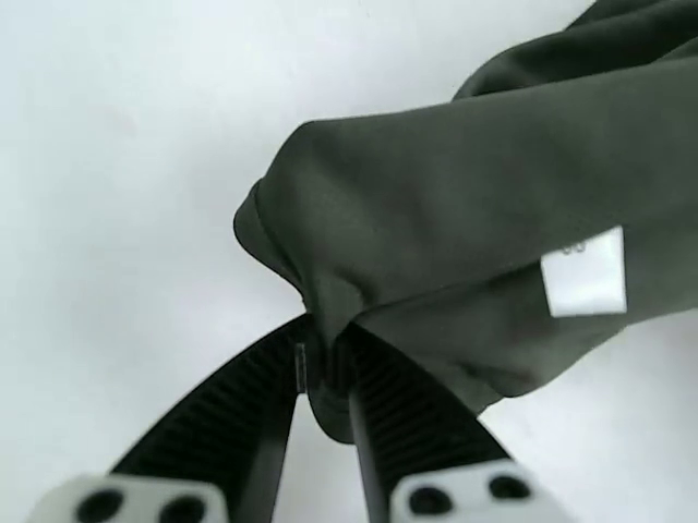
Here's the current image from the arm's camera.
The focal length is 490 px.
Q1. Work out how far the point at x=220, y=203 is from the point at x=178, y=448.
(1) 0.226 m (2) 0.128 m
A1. (1) 0.226 m

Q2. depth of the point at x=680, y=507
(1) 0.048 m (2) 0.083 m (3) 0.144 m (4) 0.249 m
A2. (4) 0.249 m

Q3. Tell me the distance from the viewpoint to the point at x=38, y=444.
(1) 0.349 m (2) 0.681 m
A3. (1) 0.349 m

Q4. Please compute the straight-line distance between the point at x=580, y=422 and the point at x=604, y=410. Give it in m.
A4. 0.013 m

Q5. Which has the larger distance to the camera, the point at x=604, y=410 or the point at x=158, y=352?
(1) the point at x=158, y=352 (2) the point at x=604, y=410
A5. (1) the point at x=158, y=352

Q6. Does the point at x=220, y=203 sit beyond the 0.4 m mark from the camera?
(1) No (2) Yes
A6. (1) No

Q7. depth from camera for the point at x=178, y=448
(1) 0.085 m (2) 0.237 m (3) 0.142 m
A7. (1) 0.085 m

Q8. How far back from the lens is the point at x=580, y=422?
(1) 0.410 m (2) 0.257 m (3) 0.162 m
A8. (2) 0.257 m

